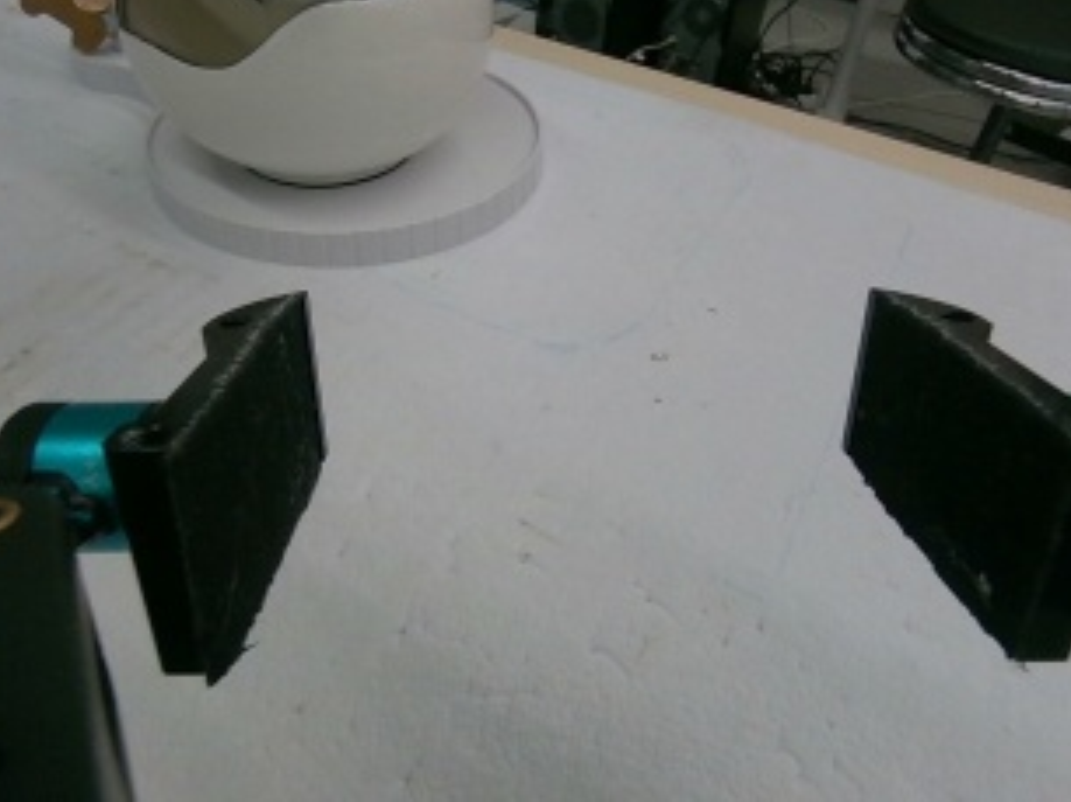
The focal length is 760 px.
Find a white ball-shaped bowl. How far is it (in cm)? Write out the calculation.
Pixel: (362, 75)
Opposite edges: (175, 124), (484, 49)
Size in the image = sqrt((484 - 175)^2 + (124 - 49)^2) = 318 px
True size: about 11.2 cm
Distance from the camera = focal length * true size / size in the image = 760 * 11.2 / 318 = 26.8 cm
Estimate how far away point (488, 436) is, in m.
0.226
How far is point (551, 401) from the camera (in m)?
0.238
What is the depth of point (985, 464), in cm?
8.5
